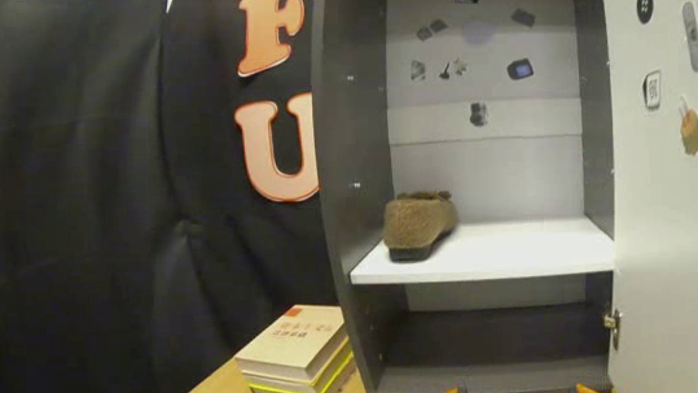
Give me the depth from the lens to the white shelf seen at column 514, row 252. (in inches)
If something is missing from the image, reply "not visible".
approx. 19.4in
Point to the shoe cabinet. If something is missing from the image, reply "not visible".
column 352, row 121
